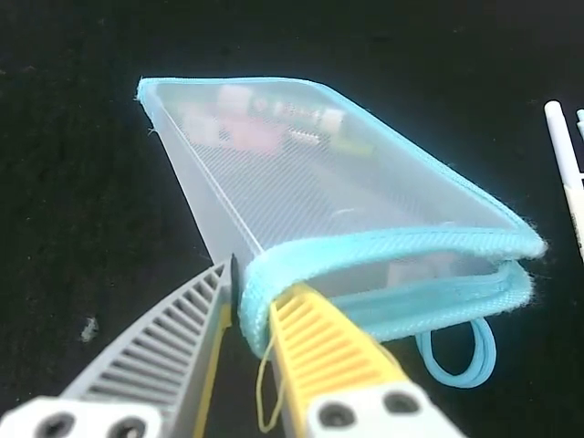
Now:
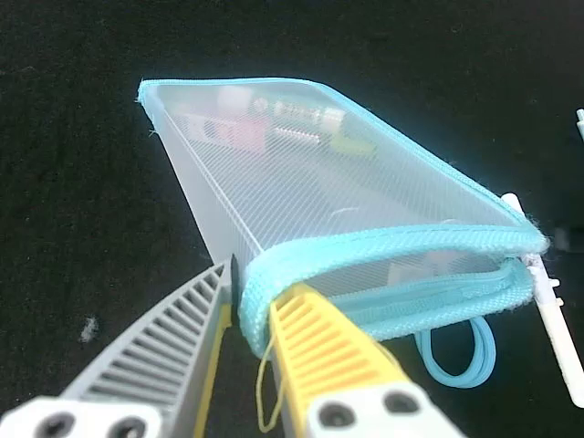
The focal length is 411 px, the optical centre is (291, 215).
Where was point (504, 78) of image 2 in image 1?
[505, 77]
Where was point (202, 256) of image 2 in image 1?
[201, 256]
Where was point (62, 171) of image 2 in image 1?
[62, 170]
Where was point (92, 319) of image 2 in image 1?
[92, 319]
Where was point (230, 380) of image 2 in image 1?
[230, 381]
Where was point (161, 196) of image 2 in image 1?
[161, 196]
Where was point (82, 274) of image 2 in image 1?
[82, 273]
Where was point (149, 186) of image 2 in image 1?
[149, 186]
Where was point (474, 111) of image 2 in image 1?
[475, 111]
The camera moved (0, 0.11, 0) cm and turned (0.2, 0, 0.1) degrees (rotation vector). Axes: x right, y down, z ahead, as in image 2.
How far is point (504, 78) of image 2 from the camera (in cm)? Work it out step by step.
In image 1: (505, 77)
Lens distortion: small
With the camera's turn undone = (505, 77) rotated by (-0.2, 0, -0.1) degrees = (505, 78)
Disparity in x = 505 − 504 = 1 px, too small to triangulate
Estimated depth ≈ 38.6 cm
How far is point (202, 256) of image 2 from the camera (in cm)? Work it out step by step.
In image 1: (201, 256)
Lens distortion: small
With the camera's turn undone = (201, 256) rotated by (-0.2, 0, -0.1) degrees = (201, 258)
Disparity in y = 258 − 256 = 2 px, too small to triangulate
Estimated depth ≈ 28.7 cm
